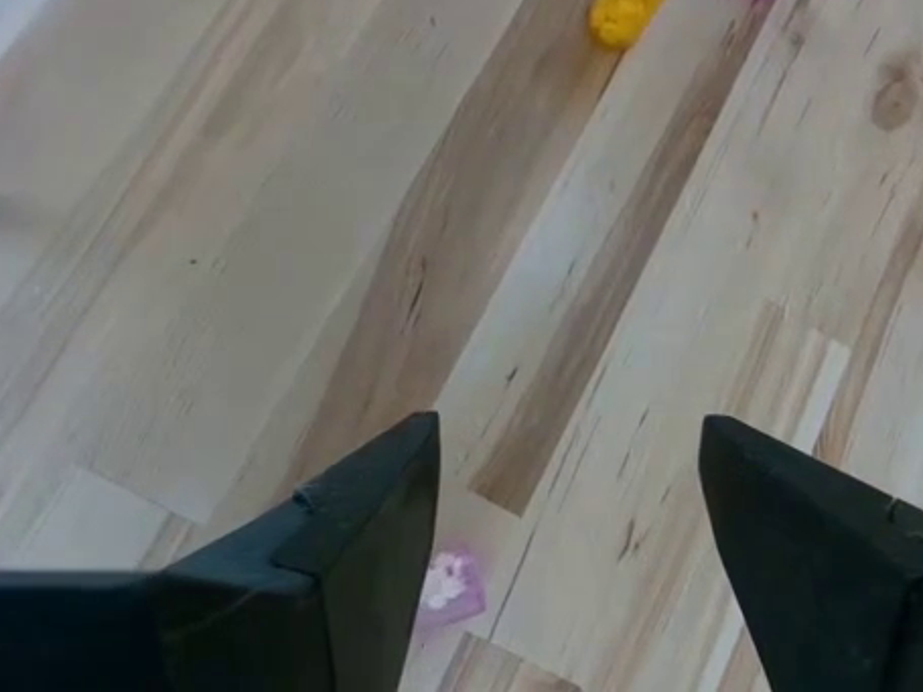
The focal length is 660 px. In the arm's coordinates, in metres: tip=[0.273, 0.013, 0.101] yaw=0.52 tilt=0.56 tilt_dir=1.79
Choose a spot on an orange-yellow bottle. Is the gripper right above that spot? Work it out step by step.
Orange-yellow bottle: pixel (611, 13)
Going straight down, the gripper lands at: (491, 451)
Error right in the image ≈ 0.042 m
Error up in the image ≈ 0.162 m
Image right, in the arm's axes = (cos(yaw), sin(yaw)) = (cos(0.52), sin(0.52)) = (0.868, 0.497)
Image up, in the arm's axes = (-sin(yaw), cos(yaw)) = (-0.497, 0.868)
Move = error right × image right + error up × image up = 0.042 × (0.868, 0.497) + 0.162 × (-0.497, 0.868) = (-0.044, 0.161) m
New position = tip + move = (0.273, 0.013) + (-0.044, 0.161) = (0.229, 0.174) m
Length of the move = √((-0.044)² + 0.161²) = 0.167 m
Lined up (within 0.02 m)? 0.167 ≥ 0.02, so no
